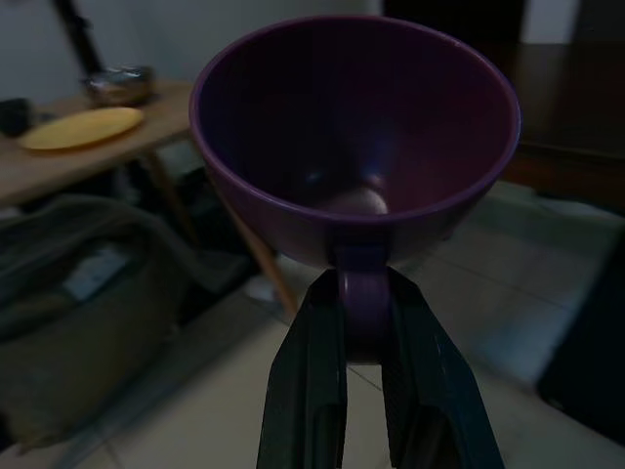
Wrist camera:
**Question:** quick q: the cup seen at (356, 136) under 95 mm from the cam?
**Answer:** No

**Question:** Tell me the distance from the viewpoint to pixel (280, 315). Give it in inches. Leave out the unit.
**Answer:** 48.4

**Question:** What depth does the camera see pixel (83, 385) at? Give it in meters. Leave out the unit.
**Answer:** 0.920

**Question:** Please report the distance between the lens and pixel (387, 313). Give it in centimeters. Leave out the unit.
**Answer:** 8.3

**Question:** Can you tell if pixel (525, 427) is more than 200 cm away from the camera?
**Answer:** No

